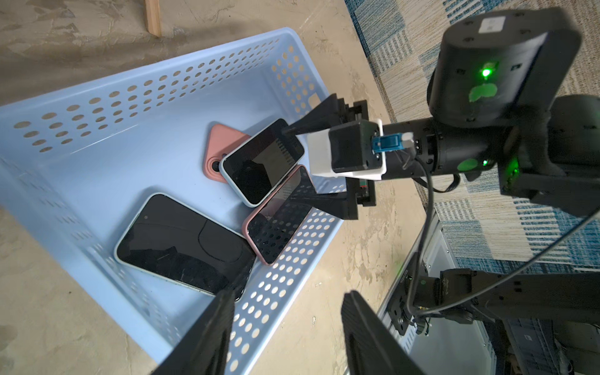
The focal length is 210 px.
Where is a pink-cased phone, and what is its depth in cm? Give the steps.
Position in the image: (226, 138)
Edges: (209, 178), (232, 128)
Span in pixels = √((232 − 209)² + (178 − 128)²) = 55 px
True span ≈ 7.4 cm
Distance from the camera = focal length × true span / span in pixels = 210 × 7.4 / 55 = 28.3 cm
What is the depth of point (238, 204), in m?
0.29
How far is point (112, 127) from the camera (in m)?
0.21
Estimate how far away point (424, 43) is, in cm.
54.5
